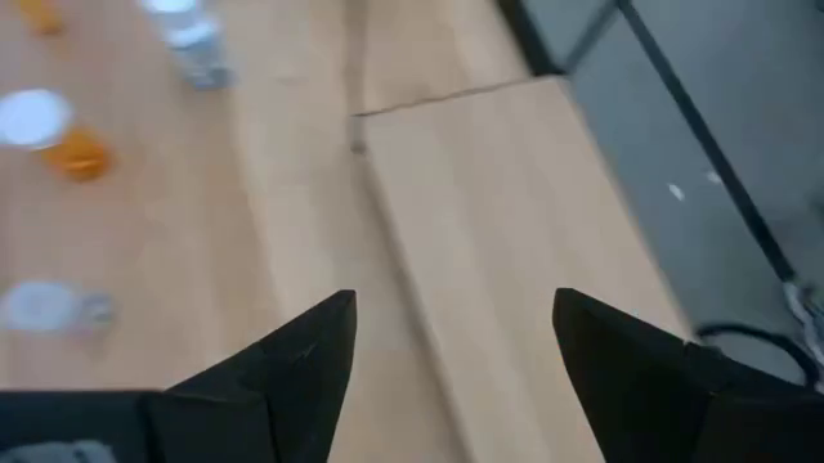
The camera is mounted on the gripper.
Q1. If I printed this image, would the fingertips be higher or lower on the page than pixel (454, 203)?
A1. lower

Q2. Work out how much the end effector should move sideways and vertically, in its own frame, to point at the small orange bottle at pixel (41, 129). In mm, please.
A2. 270 millimeters left / 23 millimeters up

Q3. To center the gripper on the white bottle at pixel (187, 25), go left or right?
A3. left

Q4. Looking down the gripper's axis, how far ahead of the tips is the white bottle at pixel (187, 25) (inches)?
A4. about 10.5 inches

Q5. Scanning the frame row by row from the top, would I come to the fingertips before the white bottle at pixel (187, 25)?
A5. no

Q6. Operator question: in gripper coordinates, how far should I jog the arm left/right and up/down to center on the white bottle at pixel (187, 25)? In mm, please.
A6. 190 millimeters left / 95 millimeters up

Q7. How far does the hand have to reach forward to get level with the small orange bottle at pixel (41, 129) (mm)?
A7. about 198 millimeters

